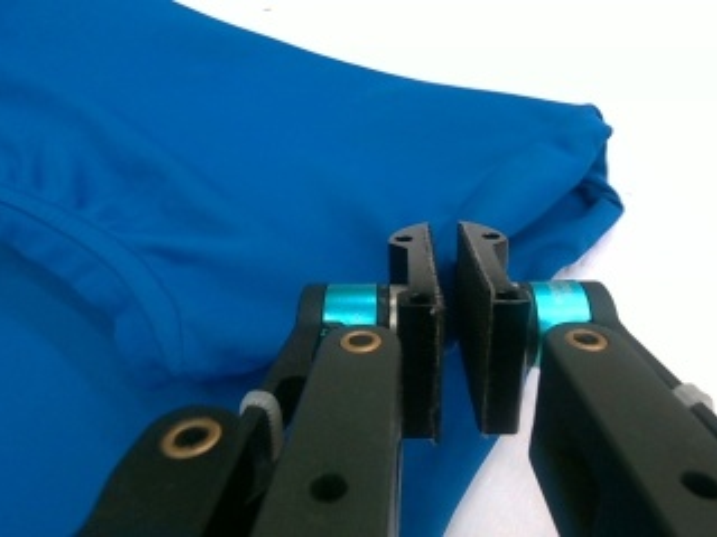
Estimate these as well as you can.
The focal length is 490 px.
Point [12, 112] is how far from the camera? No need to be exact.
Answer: 9 inches
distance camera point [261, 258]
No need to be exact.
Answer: 7 inches
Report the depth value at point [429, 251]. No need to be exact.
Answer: 4 inches
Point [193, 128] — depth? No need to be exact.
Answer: 9 inches
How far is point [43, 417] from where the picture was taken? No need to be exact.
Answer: 7 inches
